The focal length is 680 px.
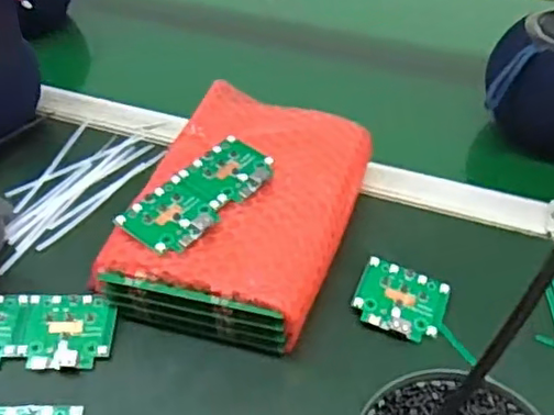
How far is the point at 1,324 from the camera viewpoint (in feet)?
1.475

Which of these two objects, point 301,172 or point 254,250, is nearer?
point 254,250

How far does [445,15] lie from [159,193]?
0.444 metres

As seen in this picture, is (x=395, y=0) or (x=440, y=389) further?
(x=395, y=0)

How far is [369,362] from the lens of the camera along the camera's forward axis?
0.441 m

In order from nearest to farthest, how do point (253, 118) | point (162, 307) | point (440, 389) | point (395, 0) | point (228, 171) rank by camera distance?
point (440, 389) < point (162, 307) < point (228, 171) < point (253, 118) < point (395, 0)

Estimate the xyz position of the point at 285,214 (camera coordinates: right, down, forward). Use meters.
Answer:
(0.006, 0.005, 0.461)

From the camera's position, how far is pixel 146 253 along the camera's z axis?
0.440m

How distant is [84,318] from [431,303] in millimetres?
233

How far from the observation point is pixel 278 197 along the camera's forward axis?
0.477 m

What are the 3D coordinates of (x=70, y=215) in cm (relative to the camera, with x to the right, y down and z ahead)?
(-16.2, 0.6, 53.9)

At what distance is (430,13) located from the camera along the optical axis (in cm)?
77.0

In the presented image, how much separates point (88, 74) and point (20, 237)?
358mm

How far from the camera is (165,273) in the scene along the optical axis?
433mm

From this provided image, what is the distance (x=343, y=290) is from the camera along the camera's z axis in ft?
1.556

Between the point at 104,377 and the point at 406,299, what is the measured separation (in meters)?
0.204

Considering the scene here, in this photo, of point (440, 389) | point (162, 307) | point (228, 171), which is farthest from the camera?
point (228, 171)

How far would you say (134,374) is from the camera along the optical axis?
0.431m

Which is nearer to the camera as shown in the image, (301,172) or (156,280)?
(156,280)

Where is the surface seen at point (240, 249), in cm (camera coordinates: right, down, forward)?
(-2.4, 2.7, 43.7)

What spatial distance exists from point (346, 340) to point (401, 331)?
0.037 m

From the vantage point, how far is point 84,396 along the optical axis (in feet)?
1.371

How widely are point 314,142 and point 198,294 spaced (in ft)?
0.535
